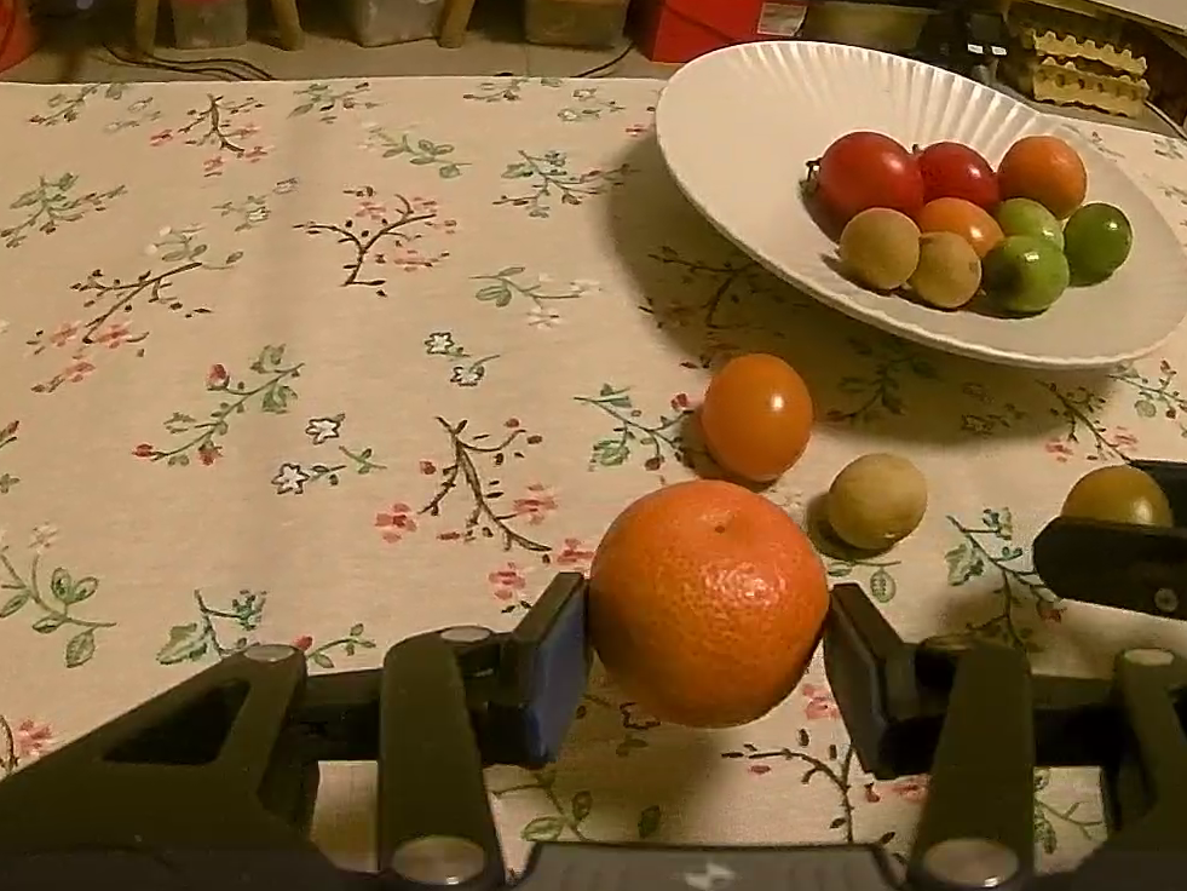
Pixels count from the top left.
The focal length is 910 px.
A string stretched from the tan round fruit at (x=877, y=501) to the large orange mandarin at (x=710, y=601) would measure 4.0 inches.
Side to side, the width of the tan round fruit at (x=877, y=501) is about 1.0 inches.
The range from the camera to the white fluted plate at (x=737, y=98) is 13.4 inches.
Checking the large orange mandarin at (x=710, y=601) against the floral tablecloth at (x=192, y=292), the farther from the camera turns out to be the floral tablecloth.
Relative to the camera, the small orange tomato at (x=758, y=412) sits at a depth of 9.2 inches.
